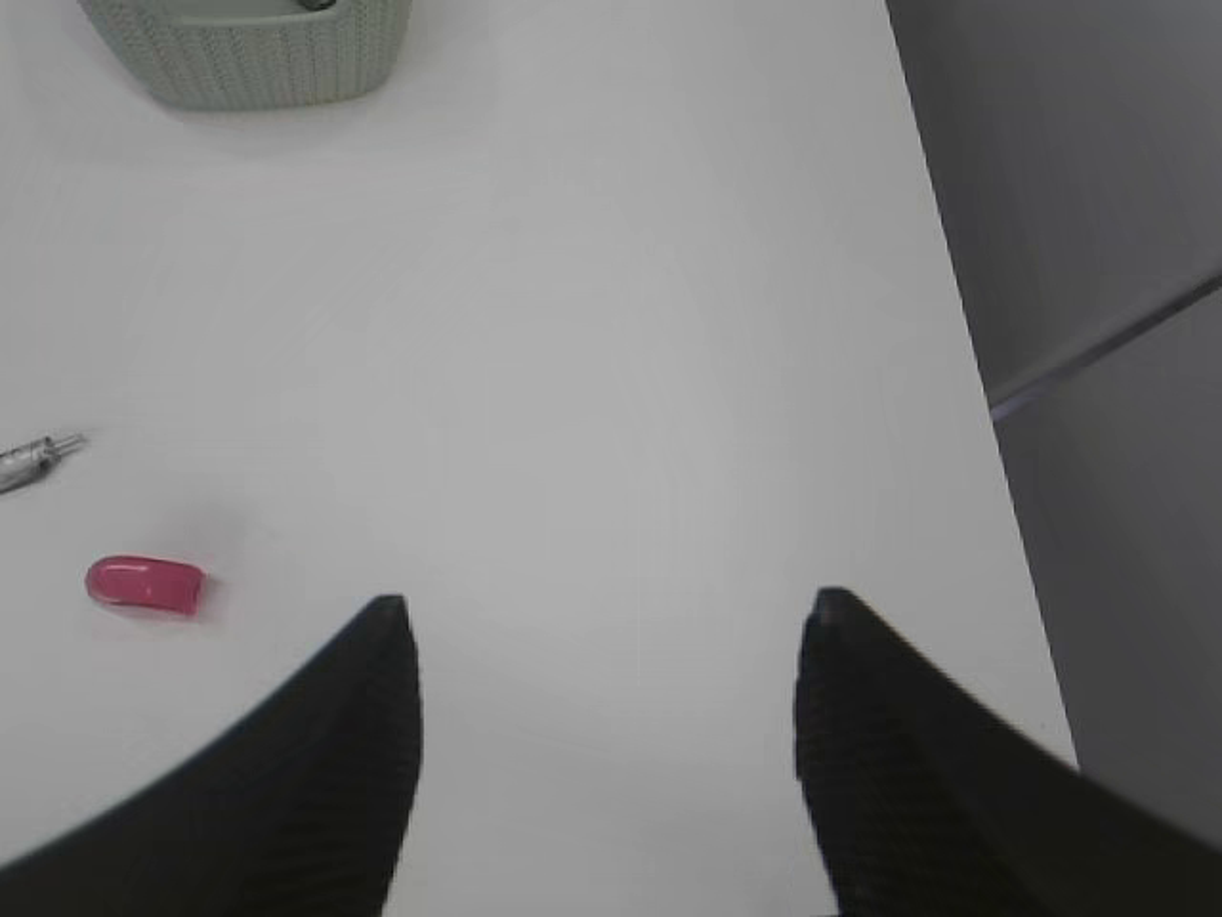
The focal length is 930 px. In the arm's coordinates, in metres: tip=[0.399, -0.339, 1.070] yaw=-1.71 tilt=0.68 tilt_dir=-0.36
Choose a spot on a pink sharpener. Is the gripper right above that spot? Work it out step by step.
Pink sharpener: pixel (147, 583)
Spot straight below the gripper: (469, 643)
Error right in the image: about -0.122 m
Error up in the image: about 0.023 m
Image right, in the arm's axes = (cos(yaw), sin(yaw)) = (cos(-1.71), sin(-1.71)) = (-0.139, -0.990)
Image up, in the arm's axes = (-sin(yaw), cos(yaw)) = (0.990, -0.139)
Move = error right * image right + error up * image up = -0.122 * (-0.139, -0.990) + 0.023 * (0.990, -0.139) = (0.040, 0.118) m
New position = tip + move = (0.399, -0.339) + (0.040, 0.118) = (0.439, -0.221) m
Length of the move = sqrt(0.040^2 + 0.118^2) = 0.125 m
Lined up (within 0.02 m)? 0.125 >= 0.02, so no
